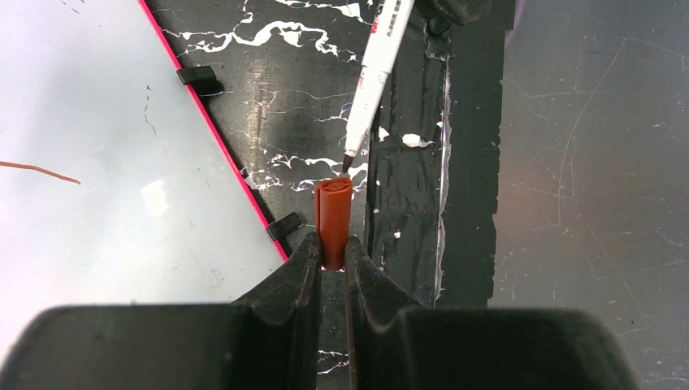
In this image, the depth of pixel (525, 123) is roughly 13.3 inches.
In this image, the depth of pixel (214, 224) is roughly 10.3 inches.
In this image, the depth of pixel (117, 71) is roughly 9.9 inches.
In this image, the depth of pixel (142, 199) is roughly 9.0 inches.
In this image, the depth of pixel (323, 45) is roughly 12.9 inches.
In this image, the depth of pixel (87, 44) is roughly 9.6 inches.
